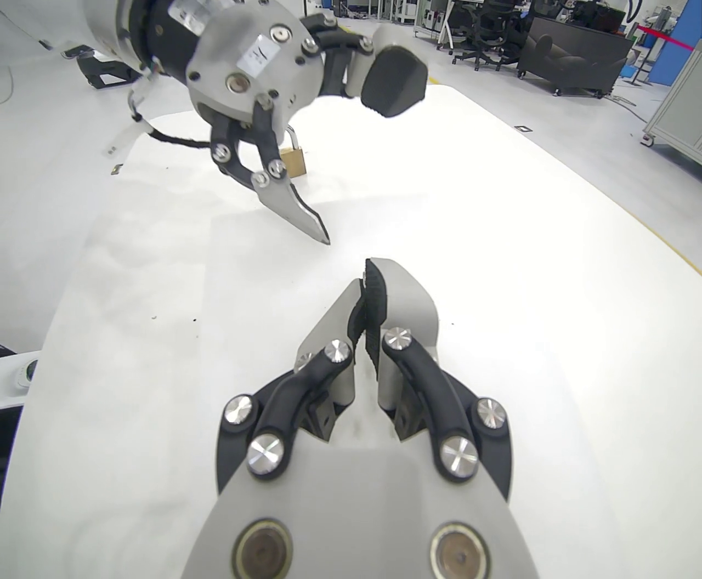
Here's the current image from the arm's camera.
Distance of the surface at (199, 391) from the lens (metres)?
0.165 metres.
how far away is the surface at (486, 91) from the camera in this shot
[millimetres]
The depth is 2856 millimetres.
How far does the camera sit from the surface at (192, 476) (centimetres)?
Somewhere near 13.5 centimetres.
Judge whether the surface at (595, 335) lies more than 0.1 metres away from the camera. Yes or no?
yes
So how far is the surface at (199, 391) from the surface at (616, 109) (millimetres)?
The distance is about 4418 millimetres.
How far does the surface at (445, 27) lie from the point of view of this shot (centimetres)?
Looks like 367.8 centimetres.
